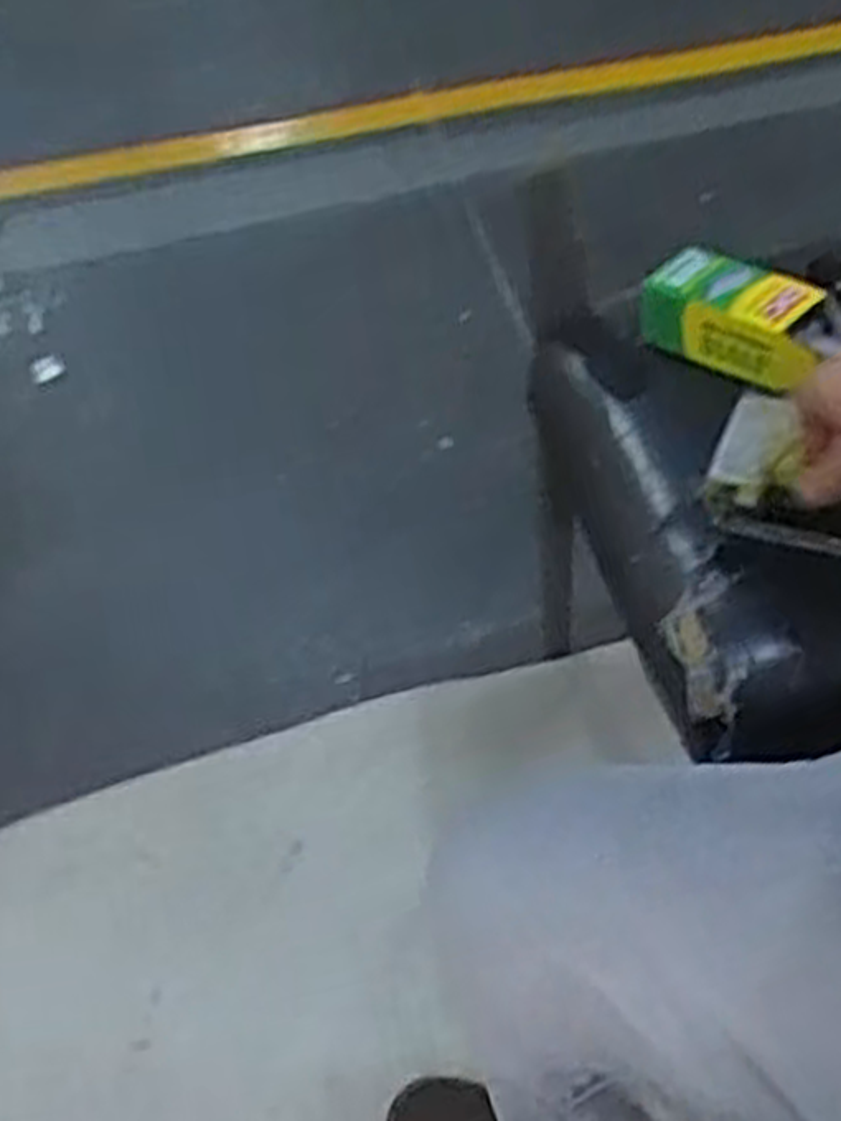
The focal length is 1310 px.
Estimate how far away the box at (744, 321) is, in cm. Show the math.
Edges: (637, 300), (820, 357)
Actual span ≈ 13.5 cm
Apparent span = sqrt((820 - 637)^2 + (357 - 300)^2) = 192 px
Distance from the camera = focal length * actual span / apparent span = 1310 * 13.5 / 192 = 92.1 cm
